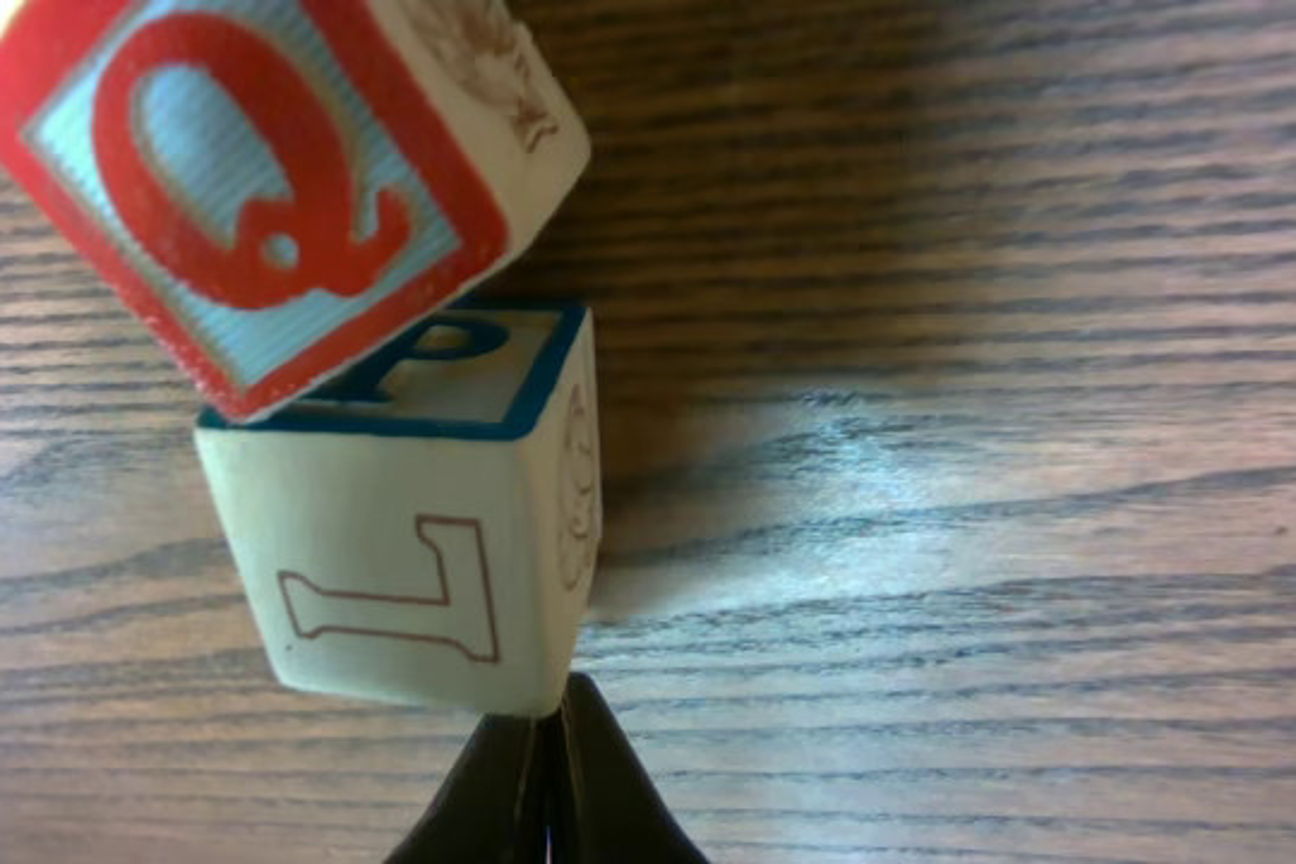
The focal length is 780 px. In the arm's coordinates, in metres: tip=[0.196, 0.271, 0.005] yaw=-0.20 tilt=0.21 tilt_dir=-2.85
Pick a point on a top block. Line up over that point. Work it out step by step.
Top block: pixel (298, 159)
Spot straight below the gripper: (565, 625)
Gap right in the image ≈ -0.013 m
Gap up in the image ≈ 0.068 m
Image right, in the arm's axes = (cos(yaw), sin(yaw)) = (cos(-0.20), sin(-0.20)) = (0.980, -0.199)
Image up, in the arm's axes = (-sin(yaw), cos(yaw)) = (0.199, 0.980)
Move = gap right × image right + gap up × image up = -0.013 × (0.980, -0.199) + 0.068 × (0.199, 0.980) = (0.001, 0.069) m
Target = tip + move = (0.196, 0.271) + (0.001, 0.069) = (0.197, 0.340) m
Length of the move = √(0.001² + 0.069²) = 0.069 m
Lined up already (within 0.02 m)? 0.069 ≥ 0.02, so no
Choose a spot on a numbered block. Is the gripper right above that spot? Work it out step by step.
Numbered block: pixel (404, 493)
Spot straight below the gripper: (565, 625)
Gap right in the image ≈ -0.008 m
Gap up in the image ≈ 0.041 m
Image right, in the arm's axes = (cos(yaw), sin(yaw)) = (cos(-0.20), sin(-0.20)) = (0.980, -0.199)
Image up, in the arm's axes = (-sin(yaw), cos(yaw)) = (0.199, 0.980)
Move = gap right × image right + gap up × image up = -0.008 × (0.980, -0.199) + 0.041 × (0.199, 0.980) = (0.000, 0.042) m
Target = tip + move = (0.196, 0.271) + (0.000, 0.042) = (0.196, 0.313) m
Length of the move = √(0.000² + 0.042²) = 0.042 m
Lined up (within 0.02 m)? 0.042 ≥ 0.02, so no
